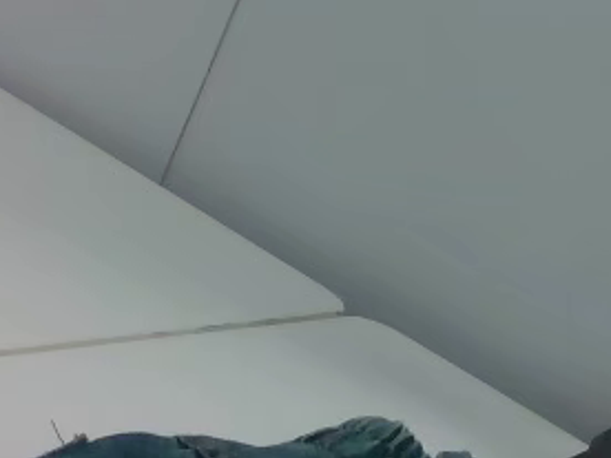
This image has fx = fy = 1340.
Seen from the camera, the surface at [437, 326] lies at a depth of 85.4 centimeters.
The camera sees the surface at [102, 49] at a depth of 97.1 centimeters.
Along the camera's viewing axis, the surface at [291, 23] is 90.4 centimeters out.
